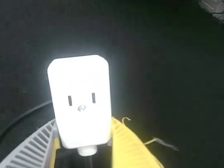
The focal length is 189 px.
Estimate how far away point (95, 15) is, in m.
0.185
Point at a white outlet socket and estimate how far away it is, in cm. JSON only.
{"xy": [80, 100], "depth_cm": 11.1}
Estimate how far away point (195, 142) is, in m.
0.184
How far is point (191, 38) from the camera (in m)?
0.201
